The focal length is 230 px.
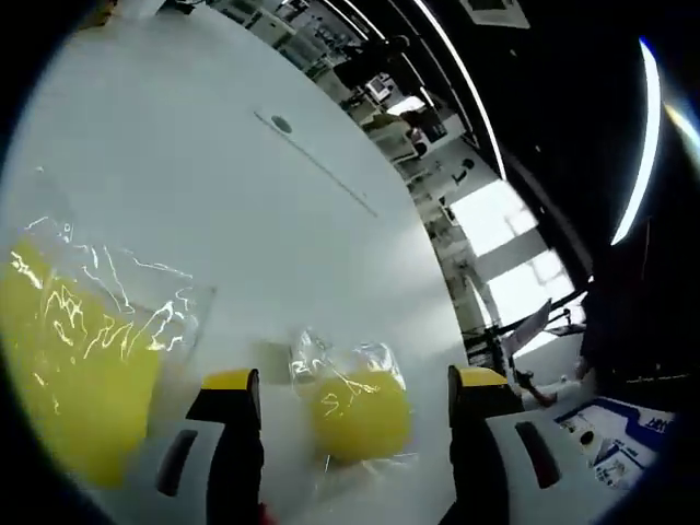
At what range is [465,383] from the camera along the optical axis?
0.275ft

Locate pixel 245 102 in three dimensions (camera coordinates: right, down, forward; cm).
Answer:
(-15.7, -23.1, 24.7)

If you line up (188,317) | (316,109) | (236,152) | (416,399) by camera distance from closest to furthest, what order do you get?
(188,317) < (236,152) < (416,399) < (316,109)

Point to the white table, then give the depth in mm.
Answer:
(197, 186), 143 mm

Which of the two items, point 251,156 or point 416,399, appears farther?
point 416,399

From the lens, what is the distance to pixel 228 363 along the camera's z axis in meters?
0.113

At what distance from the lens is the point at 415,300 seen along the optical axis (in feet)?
1.385

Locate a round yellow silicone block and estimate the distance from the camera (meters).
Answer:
[363,413], 0.130 meters

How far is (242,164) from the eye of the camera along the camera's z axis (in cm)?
19.7

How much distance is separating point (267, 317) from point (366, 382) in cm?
8.4

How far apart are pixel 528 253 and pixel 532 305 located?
3.662ft

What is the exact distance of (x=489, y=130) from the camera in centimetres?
366.5

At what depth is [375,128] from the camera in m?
2.115

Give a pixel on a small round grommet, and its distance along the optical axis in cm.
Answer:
(282, 124), 30.8 cm

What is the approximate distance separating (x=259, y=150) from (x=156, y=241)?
0.573ft

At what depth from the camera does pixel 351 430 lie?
0.123 meters

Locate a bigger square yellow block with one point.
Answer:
(77,372)

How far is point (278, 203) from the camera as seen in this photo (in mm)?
221

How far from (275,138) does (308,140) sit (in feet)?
0.339

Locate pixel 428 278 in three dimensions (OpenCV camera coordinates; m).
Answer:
(0.190, 0.041, 0.581)

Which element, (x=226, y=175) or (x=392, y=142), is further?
(x=392, y=142)
